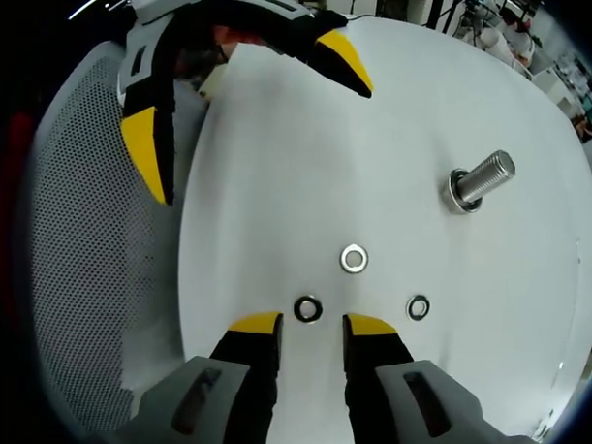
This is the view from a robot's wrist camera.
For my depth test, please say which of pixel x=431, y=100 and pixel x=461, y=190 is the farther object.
pixel x=431, y=100
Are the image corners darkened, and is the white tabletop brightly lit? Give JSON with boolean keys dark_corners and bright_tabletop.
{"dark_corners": true, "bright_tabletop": true}
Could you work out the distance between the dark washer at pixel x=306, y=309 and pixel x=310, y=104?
0.175 m
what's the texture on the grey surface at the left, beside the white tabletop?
fine mesh of small dots or holes
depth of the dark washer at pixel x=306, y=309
0.131 m
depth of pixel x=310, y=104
0.171 m
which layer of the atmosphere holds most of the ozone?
the stratosphere
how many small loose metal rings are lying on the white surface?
There are three small rings on the white surface.
